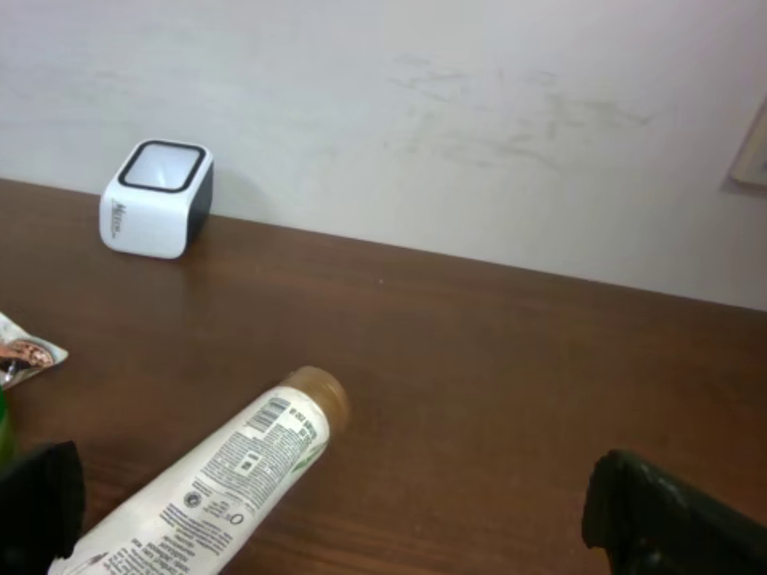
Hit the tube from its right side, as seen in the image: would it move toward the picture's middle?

No.

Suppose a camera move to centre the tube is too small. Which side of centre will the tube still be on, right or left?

Left.

